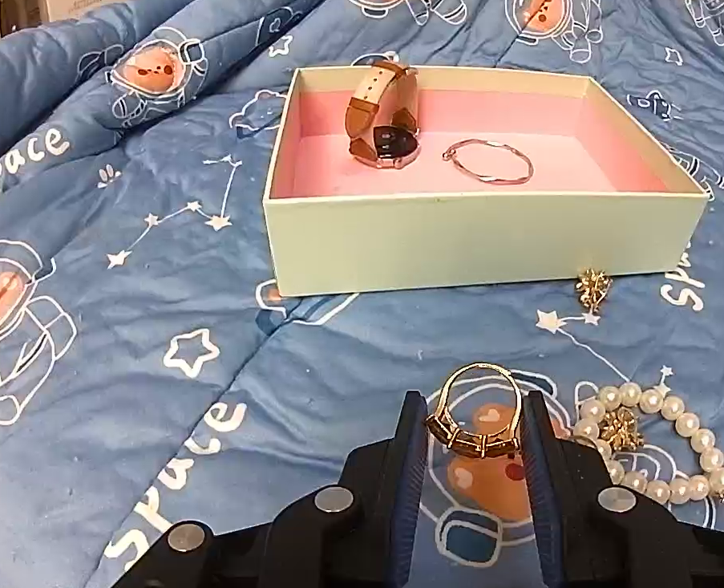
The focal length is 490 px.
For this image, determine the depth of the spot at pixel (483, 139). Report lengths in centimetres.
about 31.1 centimeters
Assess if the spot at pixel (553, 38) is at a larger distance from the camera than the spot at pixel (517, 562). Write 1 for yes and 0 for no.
1
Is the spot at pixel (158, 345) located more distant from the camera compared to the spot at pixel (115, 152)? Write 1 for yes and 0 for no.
0
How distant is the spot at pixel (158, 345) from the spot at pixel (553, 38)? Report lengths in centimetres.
about 39.7 centimeters
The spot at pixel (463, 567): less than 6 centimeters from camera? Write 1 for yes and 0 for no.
0
